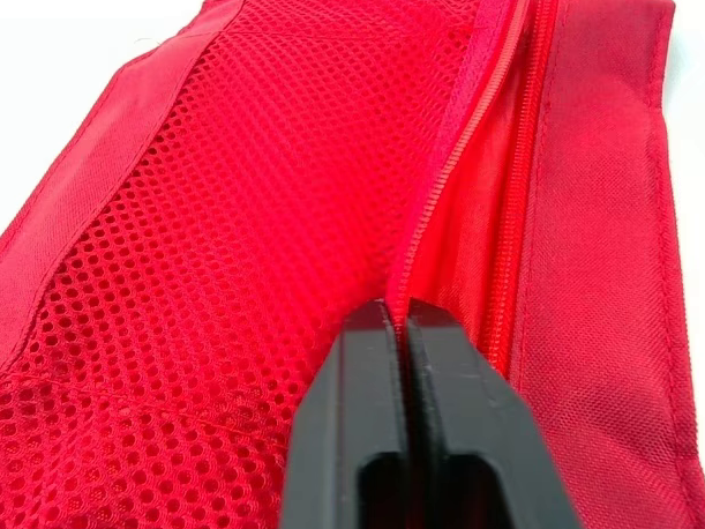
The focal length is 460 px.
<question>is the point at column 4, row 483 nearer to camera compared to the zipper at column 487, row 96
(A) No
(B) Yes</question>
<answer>(B)</answer>
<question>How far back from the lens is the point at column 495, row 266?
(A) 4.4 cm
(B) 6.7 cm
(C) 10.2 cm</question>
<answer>(C)</answer>
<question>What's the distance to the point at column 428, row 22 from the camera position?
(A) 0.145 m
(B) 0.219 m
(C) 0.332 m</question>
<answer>(A)</answer>
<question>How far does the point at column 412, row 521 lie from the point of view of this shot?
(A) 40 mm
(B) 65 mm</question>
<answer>(B)</answer>
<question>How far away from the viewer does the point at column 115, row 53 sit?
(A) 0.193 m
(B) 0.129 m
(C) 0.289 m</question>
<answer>(A)</answer>
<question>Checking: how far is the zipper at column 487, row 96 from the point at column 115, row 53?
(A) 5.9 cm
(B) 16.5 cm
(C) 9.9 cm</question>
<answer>(B)</answer>
